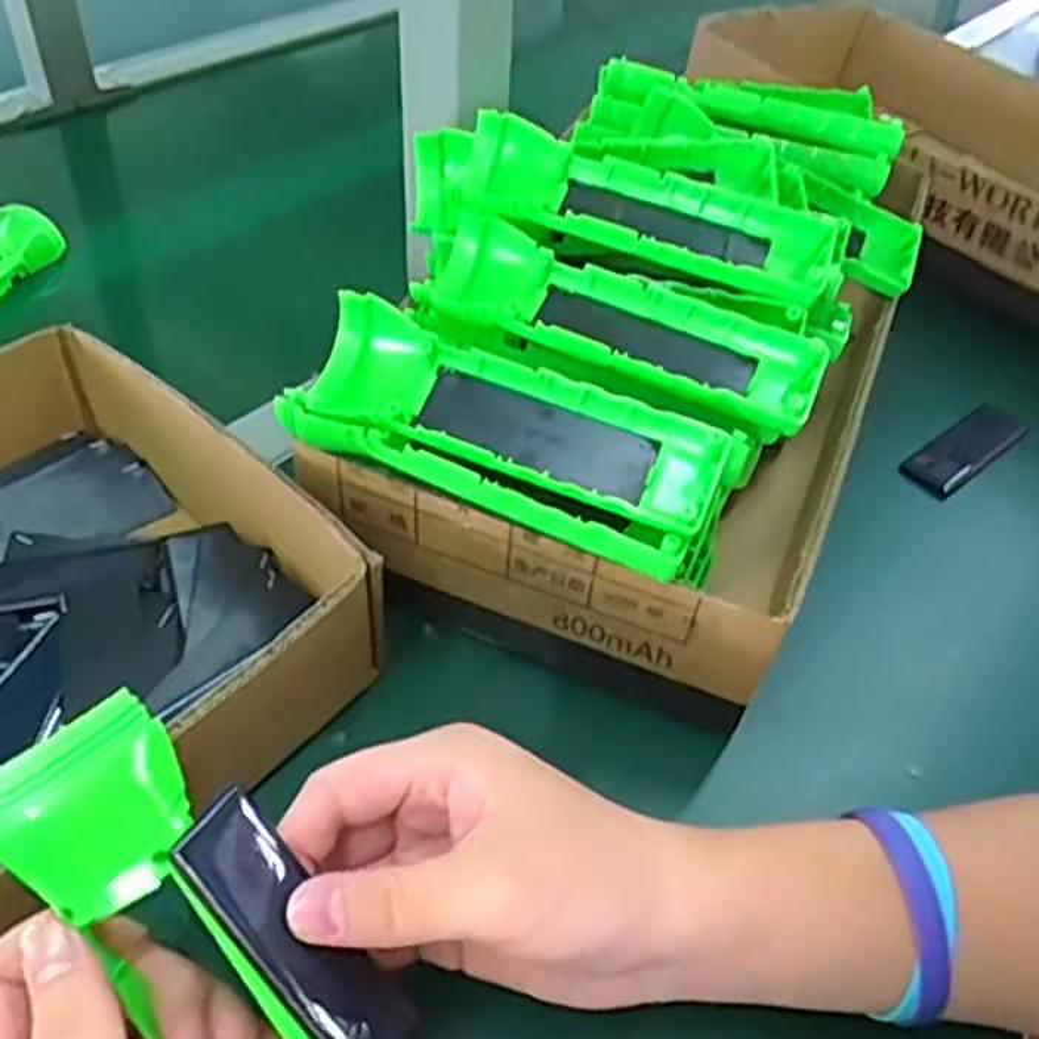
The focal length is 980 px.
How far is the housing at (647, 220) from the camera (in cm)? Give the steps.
Opposite edges: (467, 155), (835, 279)
Actual size ≈ 16.7 cm
Size in the image = √((835 - 467)² + (279 - 155)²) = 388 px
Distance from the camera = focal length · actual size / size in the image = 980 · 16.7 / 388 = 42.2 cm
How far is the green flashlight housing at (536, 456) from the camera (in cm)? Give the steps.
Opposite edges: (279, 395), (710, 563)
Actual size ≈ 17.6 cm
Size in the image = √((710 - 279)² + (563 - 395)²) = 463 px
Distance from the camera = focal length · actual size / size in the image = 980 · 17.6 / 463 = 37.3 cm
